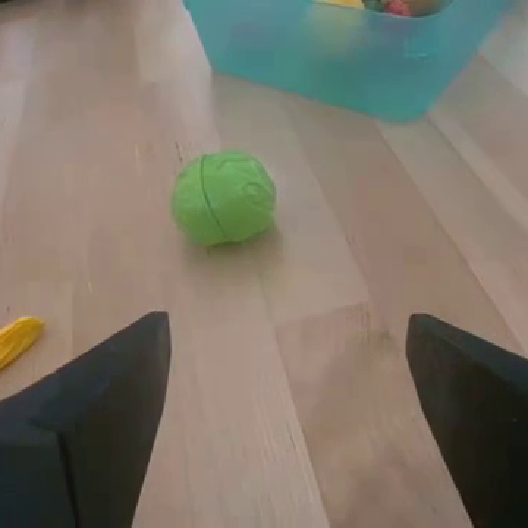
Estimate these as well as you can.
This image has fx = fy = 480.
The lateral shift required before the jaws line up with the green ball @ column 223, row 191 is 2.3 centimeters left.
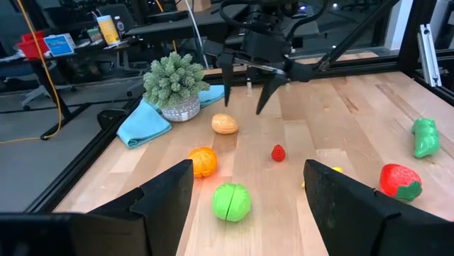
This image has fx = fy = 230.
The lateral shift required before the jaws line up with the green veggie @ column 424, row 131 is 29.1 centimeters right.
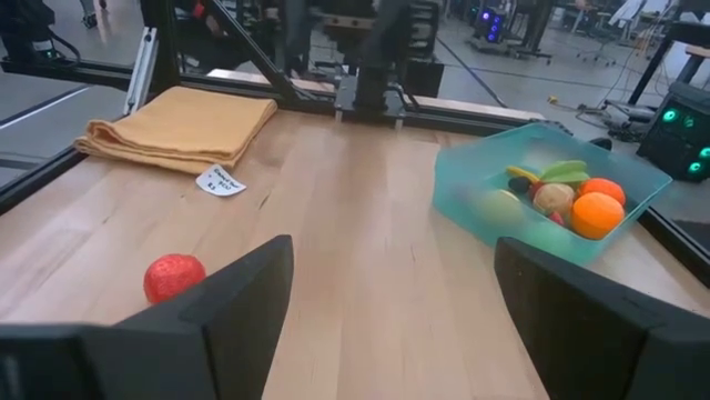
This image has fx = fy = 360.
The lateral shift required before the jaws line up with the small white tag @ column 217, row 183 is 16.9 centimeters left.
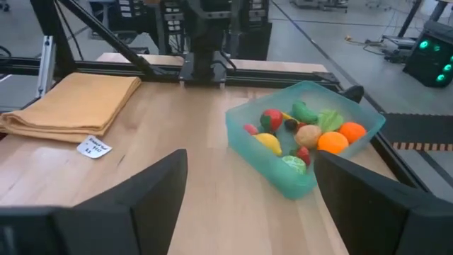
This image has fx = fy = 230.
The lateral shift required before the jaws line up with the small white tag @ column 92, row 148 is 24.9 centimeters left.
